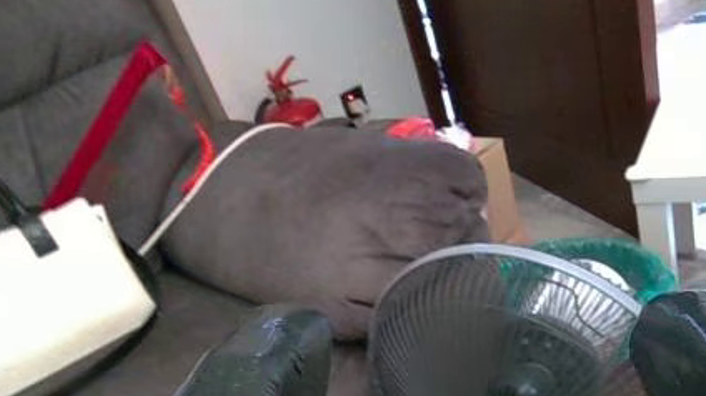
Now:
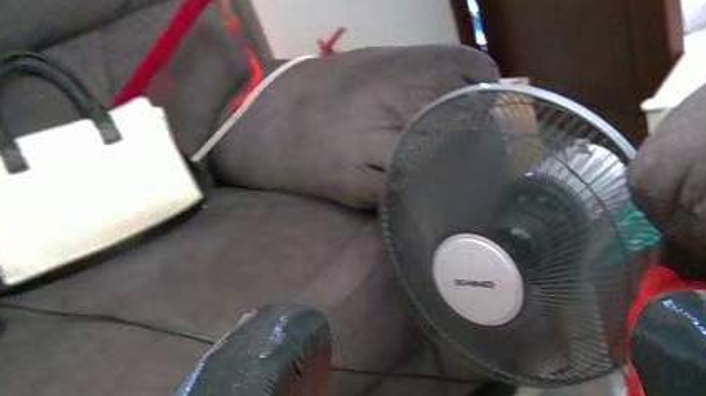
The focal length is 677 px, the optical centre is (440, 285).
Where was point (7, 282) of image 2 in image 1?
out of view
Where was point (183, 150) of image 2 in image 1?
[128, 245]
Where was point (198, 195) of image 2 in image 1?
[150, 303]
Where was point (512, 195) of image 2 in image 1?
[526, 367]
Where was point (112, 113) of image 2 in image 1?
[43, 218]
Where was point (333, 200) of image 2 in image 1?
hidden
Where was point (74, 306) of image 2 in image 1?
out of view
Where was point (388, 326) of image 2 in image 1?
out of view
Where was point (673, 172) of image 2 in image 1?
out of view
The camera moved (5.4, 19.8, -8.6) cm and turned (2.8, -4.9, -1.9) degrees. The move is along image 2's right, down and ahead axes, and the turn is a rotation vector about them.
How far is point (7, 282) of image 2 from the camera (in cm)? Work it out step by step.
Same point in image 1: out of view, so can't triangulate
Depth ≈ 89.3 cm
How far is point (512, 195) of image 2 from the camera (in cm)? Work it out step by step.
Same point in image 1: (526, 367)
Lens distortion: small
Without the rotation = (526, 367) rotated by (-2.8, 4.9, 1.9) degrees = (583, 406)
Shift in y = 406 − 195 = 211 px
Pixels from centre = 406 − 285 = 121 px
Depth = (focal length × move down − pixels from centre × move ahead) ÷ shift = (677 × 19.8 − 121 × (-8.6)) ÷ 211 = (13404.6 − (-1040.6)) ÷ 211 = 14445.2 ÷ 211 = 68.5 cm
